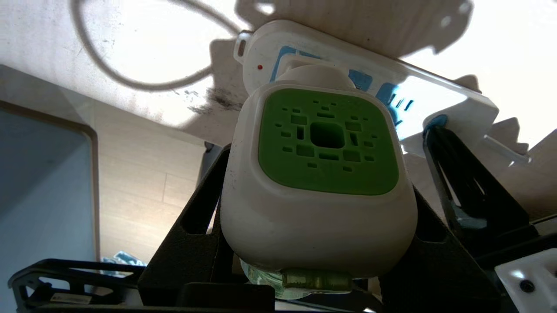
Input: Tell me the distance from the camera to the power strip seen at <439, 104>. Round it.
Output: Roughly 20 centimetres from the viewpoint.
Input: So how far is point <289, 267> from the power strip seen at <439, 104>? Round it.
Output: Roughly 18 centimetres.
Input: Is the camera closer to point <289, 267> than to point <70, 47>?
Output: Yep
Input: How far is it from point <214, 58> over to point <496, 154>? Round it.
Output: About 24 centimetres apart.
